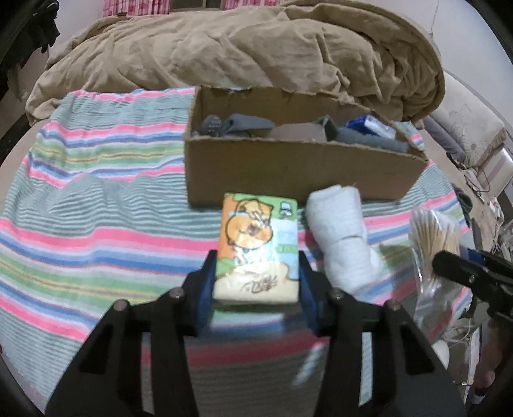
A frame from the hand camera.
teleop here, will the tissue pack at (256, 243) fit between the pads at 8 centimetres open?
Yes
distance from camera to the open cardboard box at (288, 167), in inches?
Roughly 5.2 inches
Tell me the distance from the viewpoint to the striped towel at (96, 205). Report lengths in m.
Roughly 0.128 metres
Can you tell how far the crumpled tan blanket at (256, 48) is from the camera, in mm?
Roughly 274 millimetres
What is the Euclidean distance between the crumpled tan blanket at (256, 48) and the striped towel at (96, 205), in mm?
Roughly 354 millimetres
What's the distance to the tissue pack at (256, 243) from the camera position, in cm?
Roughly 10.4 centimetres
